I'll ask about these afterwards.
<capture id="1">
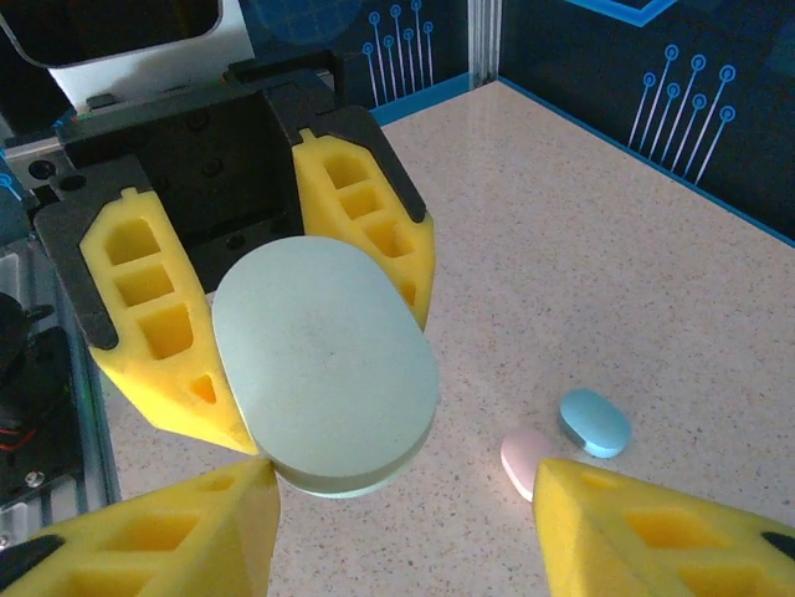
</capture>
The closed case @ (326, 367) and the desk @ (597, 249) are 20.3 inches apart.
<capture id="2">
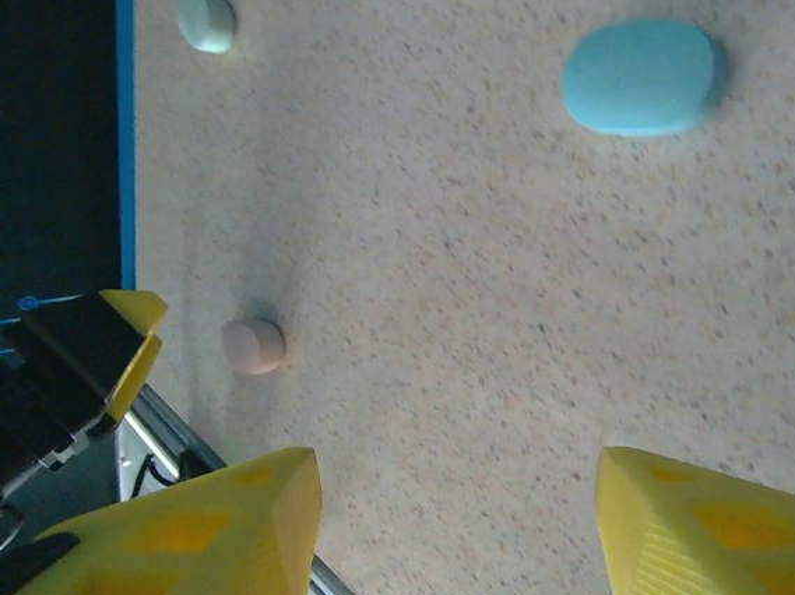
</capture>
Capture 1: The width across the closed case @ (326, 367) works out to 1.5 inches.
